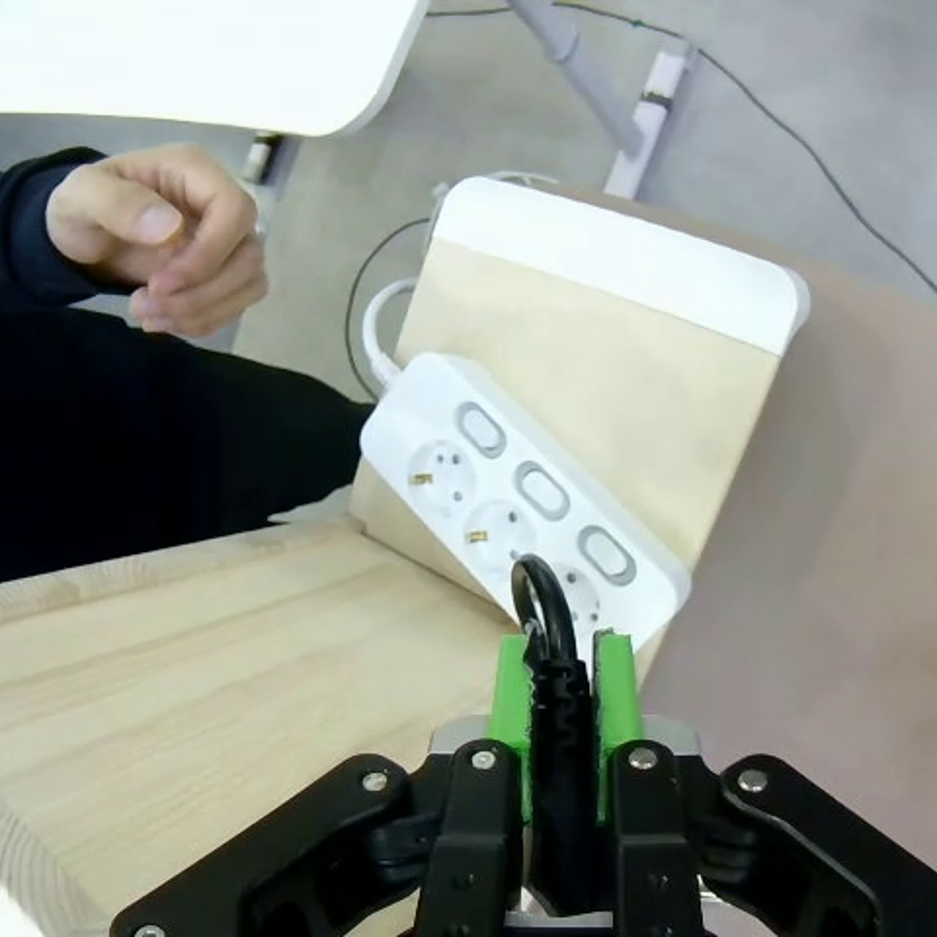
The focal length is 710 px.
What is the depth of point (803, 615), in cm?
37.2
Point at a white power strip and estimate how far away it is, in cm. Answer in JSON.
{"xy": [500, 492], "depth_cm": 33.8}
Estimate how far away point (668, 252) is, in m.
0.333
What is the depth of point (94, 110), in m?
0.600
